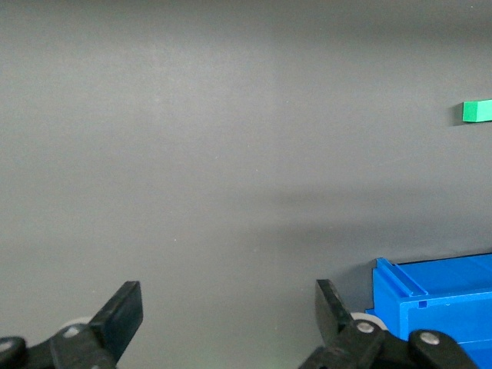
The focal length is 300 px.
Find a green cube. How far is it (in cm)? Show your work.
Pixel: (478, 111)
Edge pixels: (476, 101), (476, 122)
Apparent span = 122 - 101 = 21 px
Physical span ≈ 3.7 cm
Distance from the camera = focal length * physical span / apparent span = 300 * 3.7 / 21 = 52.9 cm
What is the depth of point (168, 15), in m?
0.503
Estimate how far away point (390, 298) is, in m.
0.522
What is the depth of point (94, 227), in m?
0.583
